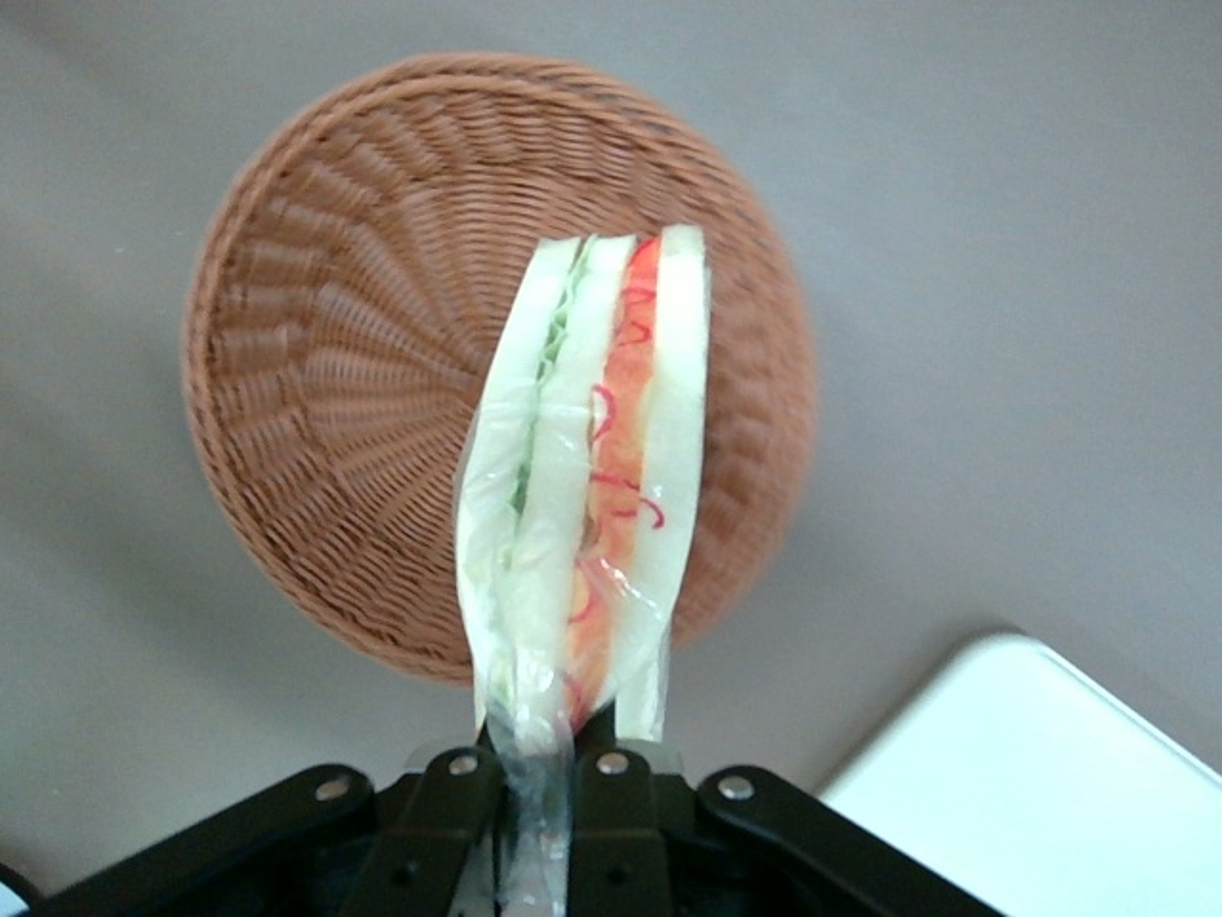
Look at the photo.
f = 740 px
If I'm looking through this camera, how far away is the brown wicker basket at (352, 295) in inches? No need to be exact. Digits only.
15
